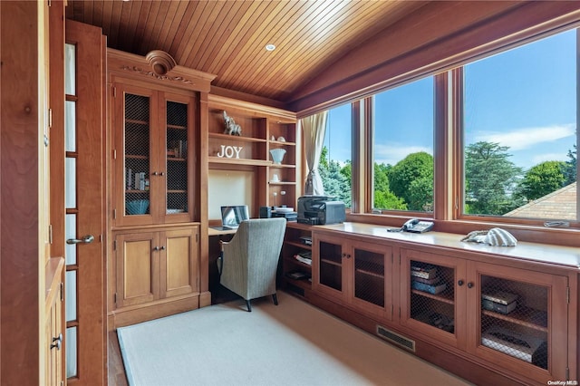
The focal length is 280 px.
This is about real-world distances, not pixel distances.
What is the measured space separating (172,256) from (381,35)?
319cm

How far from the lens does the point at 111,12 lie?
2473mm

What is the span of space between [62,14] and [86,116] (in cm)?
52

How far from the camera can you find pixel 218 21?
2732 millimetres

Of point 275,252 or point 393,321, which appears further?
point 275,252

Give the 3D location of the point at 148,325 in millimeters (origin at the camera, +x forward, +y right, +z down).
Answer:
(2713, -1361, 1274)

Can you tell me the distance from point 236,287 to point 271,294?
0.45 meters

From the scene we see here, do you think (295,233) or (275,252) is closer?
(275,252)

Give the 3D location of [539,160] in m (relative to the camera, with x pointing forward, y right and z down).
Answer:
(2.19, 1.94, -0.25)

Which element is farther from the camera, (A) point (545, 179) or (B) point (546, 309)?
(A) point (545, 179)

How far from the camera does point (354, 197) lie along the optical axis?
3.59 metres

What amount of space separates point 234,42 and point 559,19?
269cm

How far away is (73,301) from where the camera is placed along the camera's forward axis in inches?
67.2

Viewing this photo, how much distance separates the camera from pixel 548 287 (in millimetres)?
1596

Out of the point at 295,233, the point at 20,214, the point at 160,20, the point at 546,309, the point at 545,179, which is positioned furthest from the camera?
the point at 295,233

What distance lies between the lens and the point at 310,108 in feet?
12.9

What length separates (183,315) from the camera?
292 cm

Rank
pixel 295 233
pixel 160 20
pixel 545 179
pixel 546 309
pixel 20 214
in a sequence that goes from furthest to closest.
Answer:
pixel 295 233 > pixel 160 20 > pixel 545 179 > pixel 546 309 > pixel 20 214

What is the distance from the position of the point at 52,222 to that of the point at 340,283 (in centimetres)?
241

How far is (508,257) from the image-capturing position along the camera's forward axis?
5.64ft

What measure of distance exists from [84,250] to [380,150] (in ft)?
9.84

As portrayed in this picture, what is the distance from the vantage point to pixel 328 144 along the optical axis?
409cm

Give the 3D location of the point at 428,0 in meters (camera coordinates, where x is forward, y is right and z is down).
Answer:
(2.53, 1.23, -1.72)
